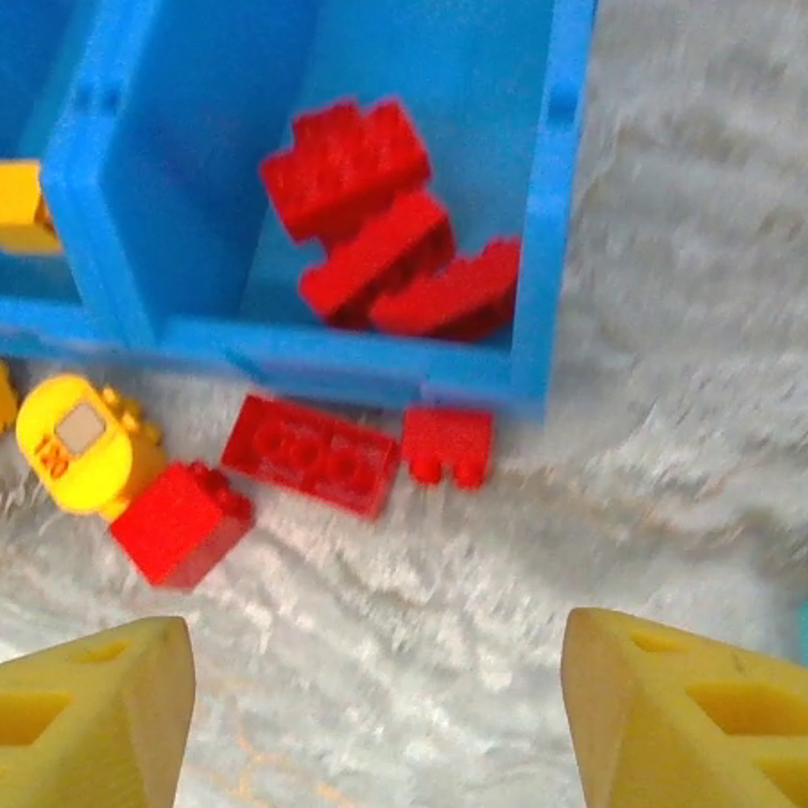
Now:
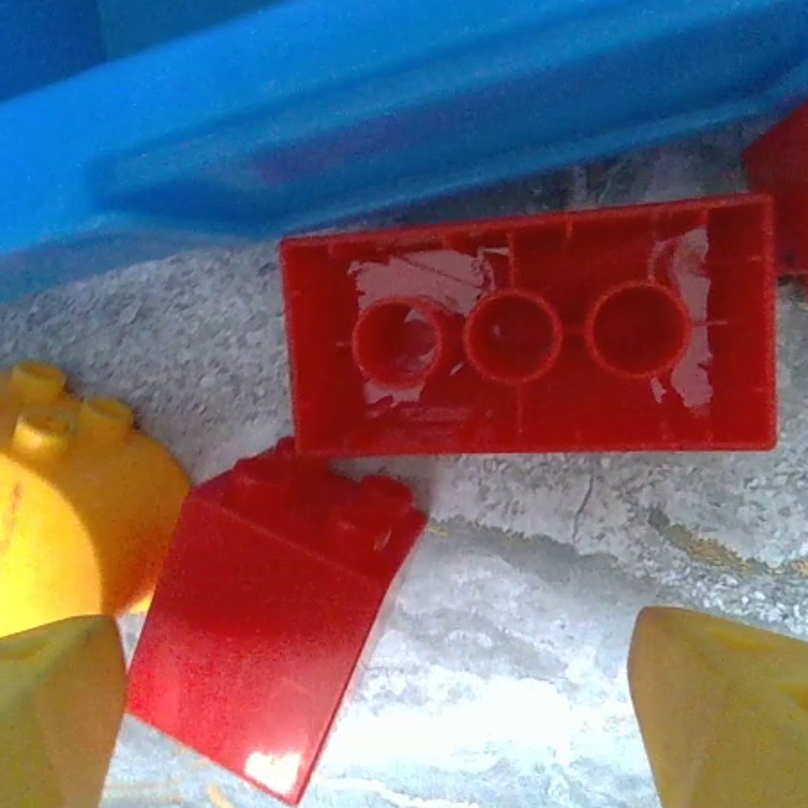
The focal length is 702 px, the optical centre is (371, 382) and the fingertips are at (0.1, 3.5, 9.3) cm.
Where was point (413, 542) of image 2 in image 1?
[246, 529]
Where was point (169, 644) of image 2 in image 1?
[140, 515]
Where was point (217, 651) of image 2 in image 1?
[156, 520]
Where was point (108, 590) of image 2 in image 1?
[126, 487]
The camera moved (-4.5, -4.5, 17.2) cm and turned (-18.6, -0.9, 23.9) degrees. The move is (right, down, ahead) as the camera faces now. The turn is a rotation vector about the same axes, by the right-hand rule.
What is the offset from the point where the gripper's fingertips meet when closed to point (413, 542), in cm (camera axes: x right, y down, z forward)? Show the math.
Same point in image 1: (246, 529)
Lens distortion: small
With the camera's turn undone = (246, 529) rotated by (18.6, 0.9, -23.9) degrees = (282, 340)
Shift in y = 340 - 542 = -202 px
Pixels from centre = 340 - 382 = -42 px
Depth = (focal length * move down - pixels from centre * move ahead) / shift = (702 * (-4.5) - (-42) * 17.2) / (-202) = (-3159 - (-722.4)) / (-202) = -2436.6 / (-202) = 12.1 cm
Right of the camera = (x - centre x) * depth / focal length = (413 - 371) * 12.1 / 702 = 0.7 cm
Down from the camera = (y - centre y) * depth / focal length = (542 - 382) * 12.1 / 702 = 2.8 cm
From the fingertips = (right, down, depth) - fingertips = (0.7, 2.8, 12.1) - (0.1, 3.5, 9.3) = (0.6, -0.7, 2.8) cm
Would closing now pinch that exact spot? no
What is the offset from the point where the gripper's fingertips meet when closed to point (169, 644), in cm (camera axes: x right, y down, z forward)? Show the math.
Same point in image 1: (140, 515)
Lens distortion: small
With the camera's turn undone = (140, 515) rotated by (18.6, 0.9, -23.9) degrees = (183, 369)
Shift in y = 369 - 644 = -275 px
Pixels from centre = 369 - 382 = -13 px
Depth = (focal length * move down - pixels from centre * move ahead) / shift = (702 * (-4.5) - (-13) * 17.2) / (-275) = (-3159 - (-223.6)) / (-275) = -2935.4 / (-275) = 10.7 cm
Right of the camera = (x - centre x) * depth / focal length = (169 - 371) * 10.7 / 702 = -3.1 cm
Down from the camera = (y - centre y) * depth / focal length = (644 - 382) * 10.7 / 702 = 4.0 cm
From the fingertips = (right, down, depth) - fingertips = (-3.1, 4.0, 10.7) - (0.1, 3.5, 9.3) = (-3.2, 0.5, 1.4) cm
Would closing now pinch that exact spot? maybe
